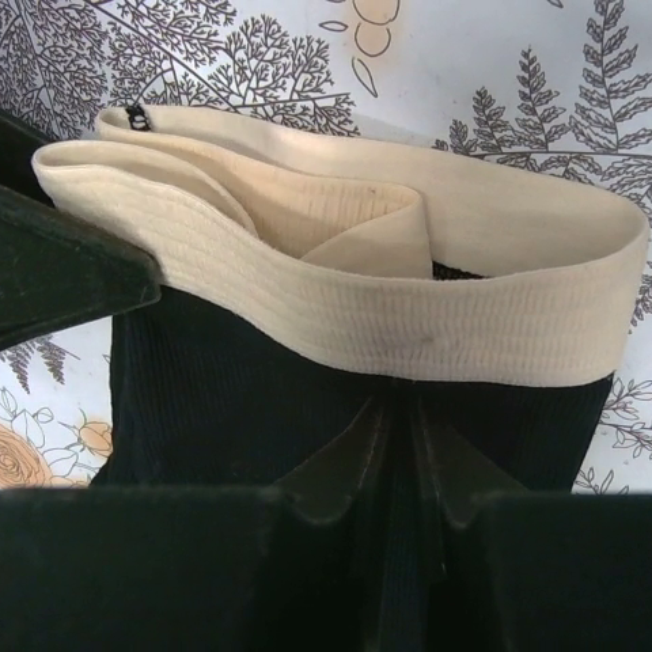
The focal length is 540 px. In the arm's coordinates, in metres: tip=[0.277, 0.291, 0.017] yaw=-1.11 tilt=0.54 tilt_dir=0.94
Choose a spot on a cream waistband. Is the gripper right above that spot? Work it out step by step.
Cream waistband: at (314, 234)
Spot straight below the gripper: (406, 392)
Offset right in the image ≈ -0.020 m
Offset up in the image ≈ 0.047 m
Image right, in the arm's axes = (cos(yaw), sin(yaw)) = (cos(-1.11), sin(-1.11)) = (0.445, -0.896)
Image up, in the arm's axes = (-sin(yaw), cos(yaw)) = (0.896, 0.445)
Move = offset right * image right + offset up * image up = -0.020 * (0.445, -0.896) + 0.047 * (0.896, 0.445) = (0.033, 0.039) m
Goal = tip + move = (0.277, 0.291) + (0.033, 0.039) = (0.310, 0.330) m
Length of the move = sqrt(0.033^2 + 0.039^2) = 0.051 m
Lined up (within 0.02 m)? 0.051 >= 0.02, so no
